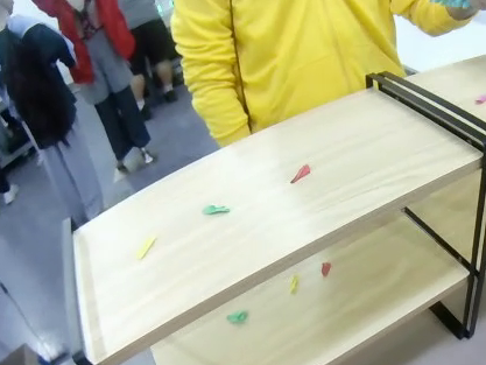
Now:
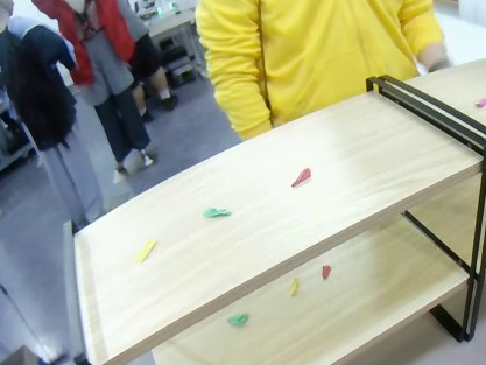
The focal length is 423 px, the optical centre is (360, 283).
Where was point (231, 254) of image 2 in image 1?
[230, 251]
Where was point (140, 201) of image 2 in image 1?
[139, 198]
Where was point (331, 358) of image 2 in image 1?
[331, 356]
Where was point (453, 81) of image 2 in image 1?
[453, 77]
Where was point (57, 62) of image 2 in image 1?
[57, 60]
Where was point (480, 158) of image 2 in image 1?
[480, 154]
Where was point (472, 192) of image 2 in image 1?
[472, 189]
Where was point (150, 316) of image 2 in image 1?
[149, 314]
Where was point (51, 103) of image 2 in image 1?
[51, 101]
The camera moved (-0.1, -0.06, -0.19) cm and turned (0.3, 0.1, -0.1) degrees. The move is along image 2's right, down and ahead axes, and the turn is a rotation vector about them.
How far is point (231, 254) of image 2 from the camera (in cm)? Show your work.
Match in image 1: (230, 251)
Lens distortion: small
With the camera's turn undone = (230, 251) rotated by (-0.3, -0.1, 0.1) degrees = (229, 253)
Parallax in x = 229 - 231 = -2 px, too small to triangulate
Depth by eye ≈ 34.2 cm
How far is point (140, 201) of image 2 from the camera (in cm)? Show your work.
Match in image 1: (139, 198)
Lens distortion: too large to triangulate
Depth by eye ≈ 41.0 cm
